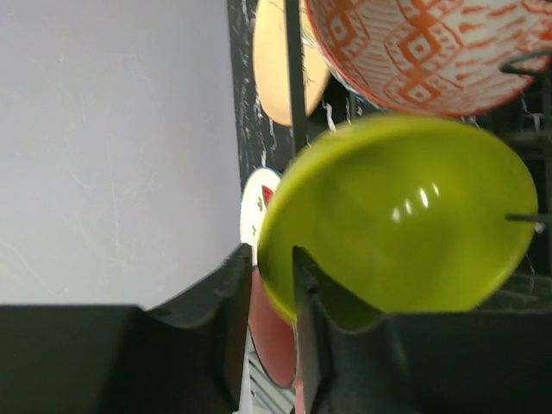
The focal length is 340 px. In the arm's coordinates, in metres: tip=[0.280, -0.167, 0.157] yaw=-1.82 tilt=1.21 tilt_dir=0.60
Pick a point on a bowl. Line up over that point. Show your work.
Bowl: pixel (405, 216)
Where the gripper would land: (321, 246)
Gap right in the image ~ 0.023 m
Gap up in the image ~ 0.017 m
Image right, in the arm's axes = (cos(yaw), sin(yaw)) = (cos(-1.82), sin(-1.82)) = (-0.247, -0.969)
Image up, in the arm's axes = (-sin(yaw), cos(yaw)) = (0.969, -0.247)
Move = gap right * image right + gap up * image up = 0.023 * (-0.247, -0.969) + 0.017 * (0.969, -0.247) = (0.011, -0.026) m
Goal = tip + move = (0.280, -0.167) + (0.011, -0.026) = (0.291, -0.193) m
Distance to move = sqrt(0.011**2 + (-0.026)**2) = 0.028 m
Lined up already (within 0.02 m)? 0.028 >= 0.02, so no
